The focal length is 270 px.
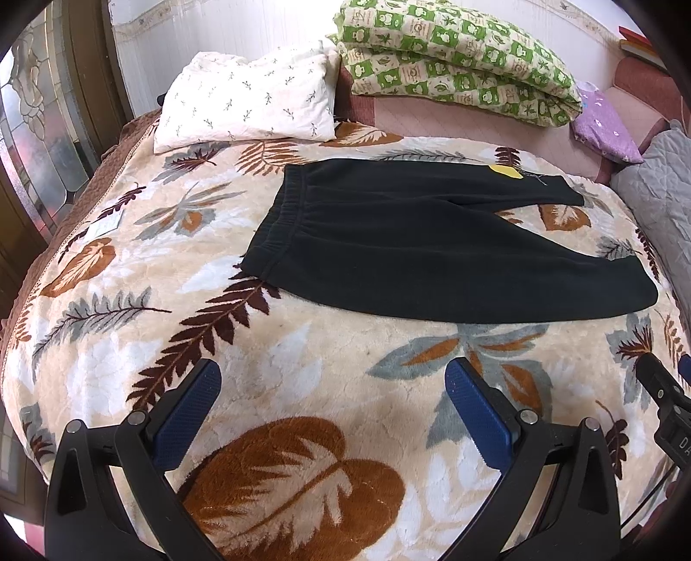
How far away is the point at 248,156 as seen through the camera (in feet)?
1.354

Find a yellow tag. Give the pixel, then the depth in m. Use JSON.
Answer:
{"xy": [508, 171], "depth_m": 0.361}

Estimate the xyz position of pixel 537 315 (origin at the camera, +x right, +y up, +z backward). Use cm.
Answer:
(19.1, -3.0, -19.3)

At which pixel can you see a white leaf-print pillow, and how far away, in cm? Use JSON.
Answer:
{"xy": [246, 104], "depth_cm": 38.2}

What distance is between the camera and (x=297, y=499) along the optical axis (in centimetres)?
11.7

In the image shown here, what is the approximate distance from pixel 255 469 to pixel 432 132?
0.606m

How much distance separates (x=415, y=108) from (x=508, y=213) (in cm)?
30.8

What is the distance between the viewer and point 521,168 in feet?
1.328

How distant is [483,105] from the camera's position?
0.359 meters

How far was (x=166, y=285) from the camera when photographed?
0.227 meters

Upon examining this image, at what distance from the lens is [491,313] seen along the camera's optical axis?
0.650 feet

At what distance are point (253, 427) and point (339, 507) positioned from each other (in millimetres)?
75

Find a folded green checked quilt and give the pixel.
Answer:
(458, 56)

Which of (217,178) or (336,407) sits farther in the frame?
(217,178)

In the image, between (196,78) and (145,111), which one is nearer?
(196,78)

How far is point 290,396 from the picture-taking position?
0.541 ft

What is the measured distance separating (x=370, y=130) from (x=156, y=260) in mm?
443

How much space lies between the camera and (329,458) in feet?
0.447

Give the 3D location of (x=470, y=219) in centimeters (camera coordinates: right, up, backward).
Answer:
(14.4, 6.7, -24.8)

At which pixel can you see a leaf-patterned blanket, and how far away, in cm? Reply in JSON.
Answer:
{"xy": [302, 367], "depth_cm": 18.0}
